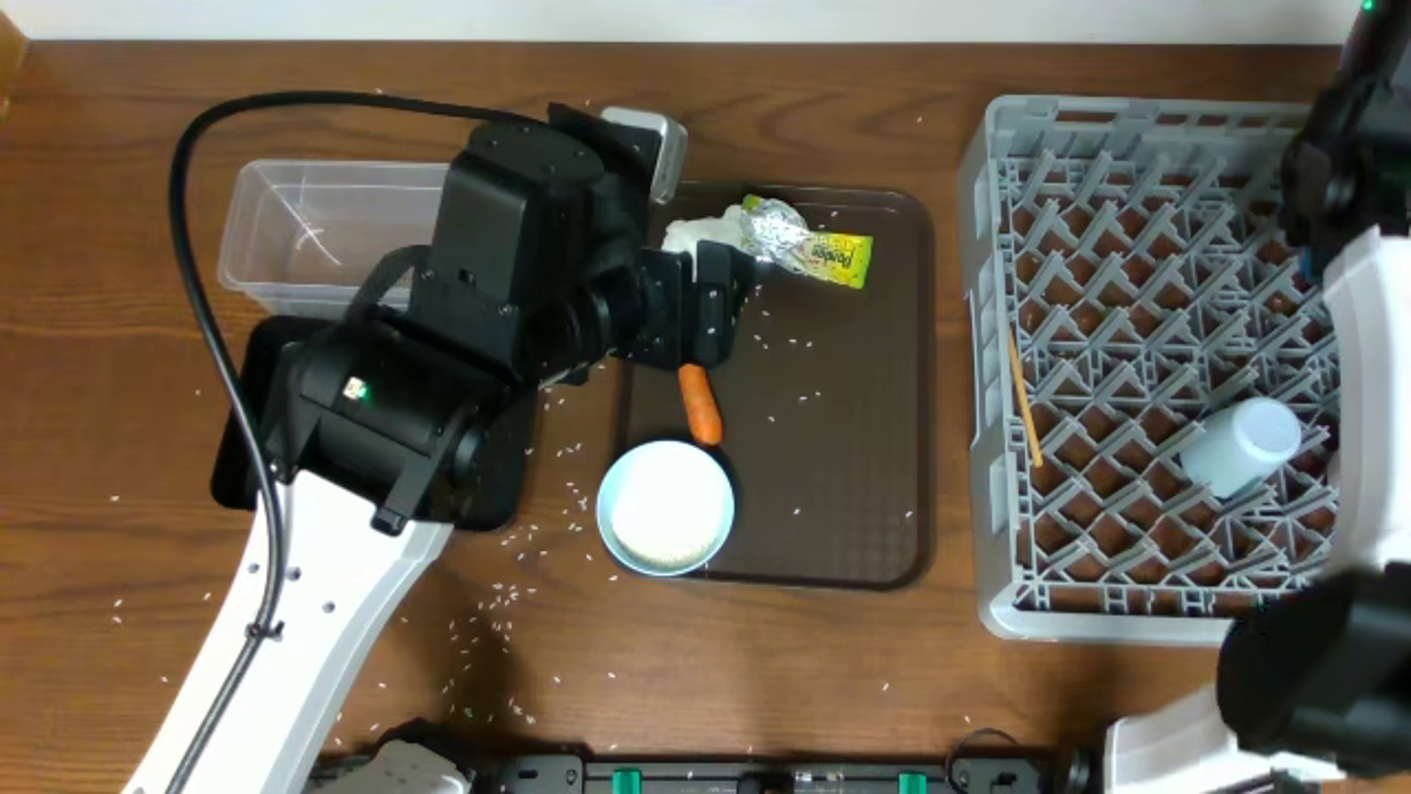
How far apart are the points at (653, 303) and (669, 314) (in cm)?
1.0
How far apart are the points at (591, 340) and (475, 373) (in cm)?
10.1
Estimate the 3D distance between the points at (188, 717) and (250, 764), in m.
0.03
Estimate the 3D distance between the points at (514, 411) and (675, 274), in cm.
13.1
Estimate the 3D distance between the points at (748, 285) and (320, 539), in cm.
29.0
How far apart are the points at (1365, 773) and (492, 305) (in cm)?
46.3
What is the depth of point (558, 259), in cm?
43.1
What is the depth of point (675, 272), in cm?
51.0
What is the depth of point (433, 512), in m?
0.40
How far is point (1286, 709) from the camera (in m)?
0.45
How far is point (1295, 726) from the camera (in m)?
0.46
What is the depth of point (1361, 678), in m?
0.43
